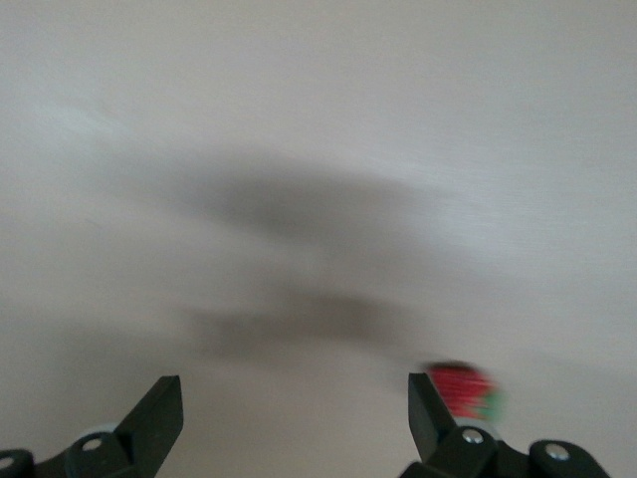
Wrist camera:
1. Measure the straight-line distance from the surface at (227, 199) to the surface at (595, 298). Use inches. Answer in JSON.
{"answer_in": 8.7}
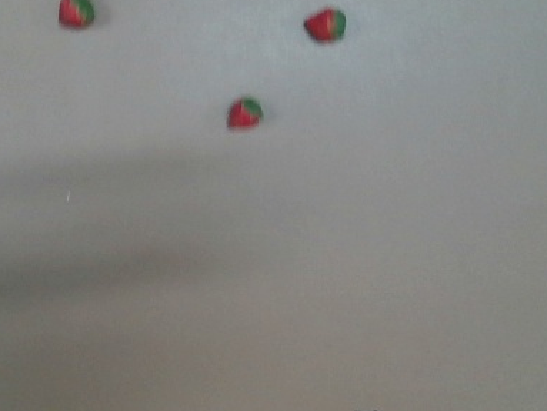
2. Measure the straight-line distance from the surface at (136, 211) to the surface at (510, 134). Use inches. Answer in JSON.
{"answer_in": 15.9}
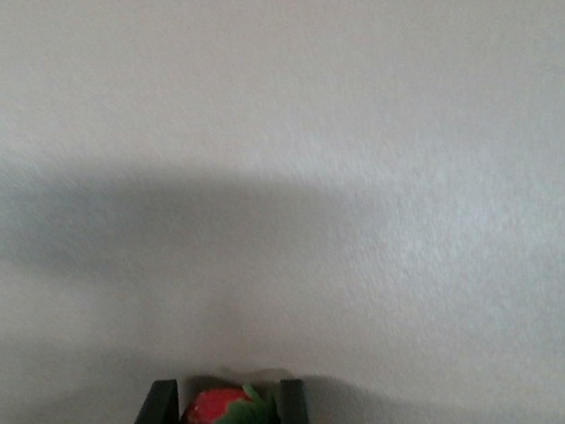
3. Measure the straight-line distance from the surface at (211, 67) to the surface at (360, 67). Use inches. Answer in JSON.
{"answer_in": 1.8}
